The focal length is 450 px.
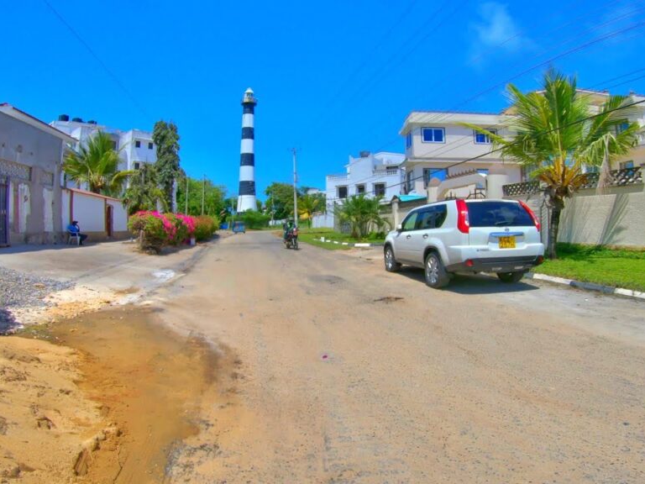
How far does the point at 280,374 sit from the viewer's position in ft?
14.5

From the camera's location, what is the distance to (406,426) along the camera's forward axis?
3.23m

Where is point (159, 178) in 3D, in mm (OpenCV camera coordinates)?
(-12762, -4964, 35730)

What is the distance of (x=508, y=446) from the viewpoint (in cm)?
289

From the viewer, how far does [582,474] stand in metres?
2.56

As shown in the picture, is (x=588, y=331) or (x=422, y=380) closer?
(x=422, y=380)

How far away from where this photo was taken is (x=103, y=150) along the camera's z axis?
2861 centimetres

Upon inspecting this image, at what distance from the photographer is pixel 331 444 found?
3029 millimetres

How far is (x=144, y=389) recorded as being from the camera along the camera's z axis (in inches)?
161

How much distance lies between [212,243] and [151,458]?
1147 inches

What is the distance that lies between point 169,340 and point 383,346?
2.67 m

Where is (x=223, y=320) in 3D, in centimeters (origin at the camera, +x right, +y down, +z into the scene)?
(-148, 118, 682)

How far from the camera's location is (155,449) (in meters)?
3.00

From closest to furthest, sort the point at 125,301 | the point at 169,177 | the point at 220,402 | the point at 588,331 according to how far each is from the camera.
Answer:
1. the point at 220,402
2. the point at 588,331
3. the point at 125,301
4. the point at 169,177

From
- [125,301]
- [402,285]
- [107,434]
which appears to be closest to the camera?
[107,434]

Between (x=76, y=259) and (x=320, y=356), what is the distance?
10.1 metres

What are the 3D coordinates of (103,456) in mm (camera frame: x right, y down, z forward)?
(-1370, 1347, 2872)

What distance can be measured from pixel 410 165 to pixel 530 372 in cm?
3114

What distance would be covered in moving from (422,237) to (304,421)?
6.79m

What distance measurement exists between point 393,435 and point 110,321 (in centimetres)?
496

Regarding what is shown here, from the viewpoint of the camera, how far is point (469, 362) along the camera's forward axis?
4.57 meters

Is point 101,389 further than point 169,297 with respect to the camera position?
No

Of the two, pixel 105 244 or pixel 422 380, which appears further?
pixel 105 244
